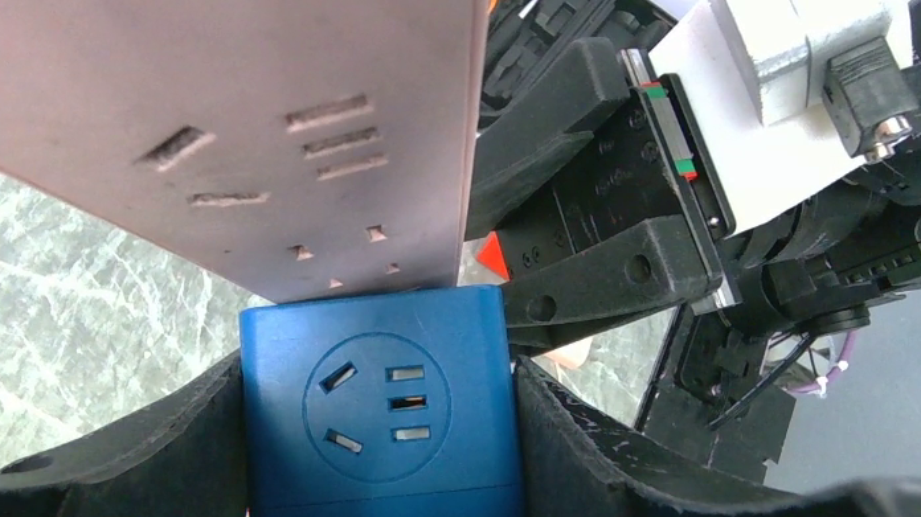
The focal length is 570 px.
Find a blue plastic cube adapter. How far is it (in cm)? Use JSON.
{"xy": [383, 433], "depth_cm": 11.8}
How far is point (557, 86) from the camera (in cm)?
16.5
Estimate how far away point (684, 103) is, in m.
0.16
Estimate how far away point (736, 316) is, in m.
0.50
